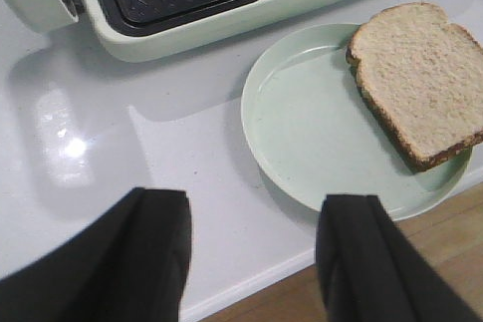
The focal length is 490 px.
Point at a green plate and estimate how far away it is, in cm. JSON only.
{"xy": [315, 139], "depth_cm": 39.5}
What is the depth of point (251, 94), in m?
0.399
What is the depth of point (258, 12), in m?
0.404
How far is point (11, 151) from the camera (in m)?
0.384
